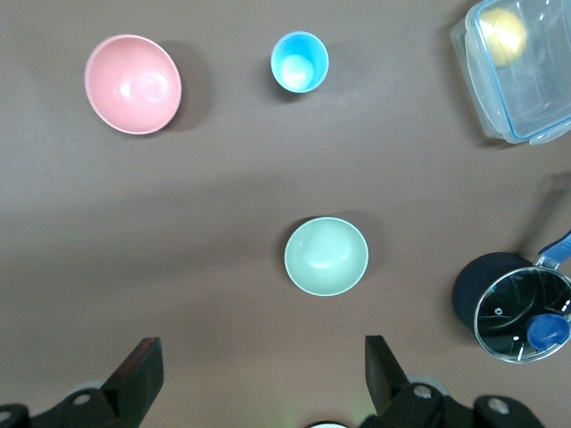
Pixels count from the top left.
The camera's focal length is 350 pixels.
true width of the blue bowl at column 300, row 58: 8 cm
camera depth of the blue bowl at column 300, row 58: 52 cm
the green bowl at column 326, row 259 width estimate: 14 cm
